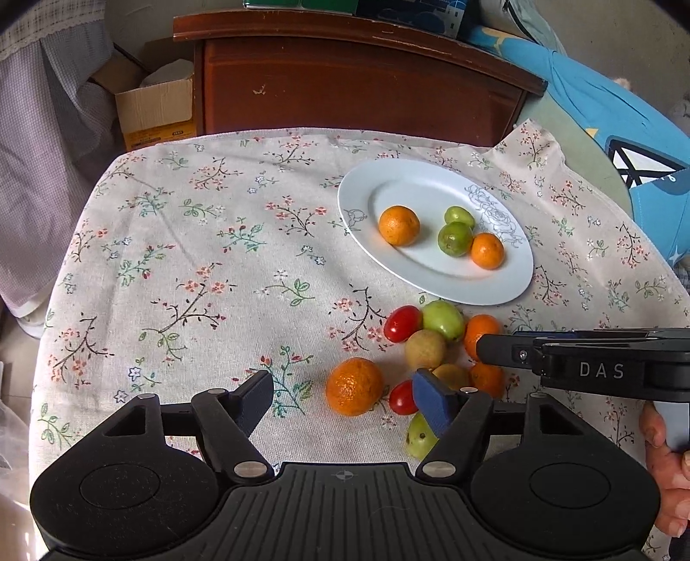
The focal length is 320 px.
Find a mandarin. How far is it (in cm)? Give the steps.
Pixel: (354, 386)
Endpoints: (325, 393), (384, 380)
Apparent span = √((384 - 325)² + (393 - 380)²) = 60 px
Actual span ≈ 3.3 cm
Distance from the camera = focal length · actual span / apparent span = 320 · 3.3 / 60 = 17.6 cm
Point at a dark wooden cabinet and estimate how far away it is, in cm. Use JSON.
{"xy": [345, 86], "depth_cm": 31.5}
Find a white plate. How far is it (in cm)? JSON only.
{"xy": [414, 268], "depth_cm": 24.7}
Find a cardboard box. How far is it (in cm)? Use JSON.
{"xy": [151, 108], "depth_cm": 34.8}
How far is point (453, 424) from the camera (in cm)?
8.0
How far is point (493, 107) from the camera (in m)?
0.372
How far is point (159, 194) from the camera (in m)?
0.264
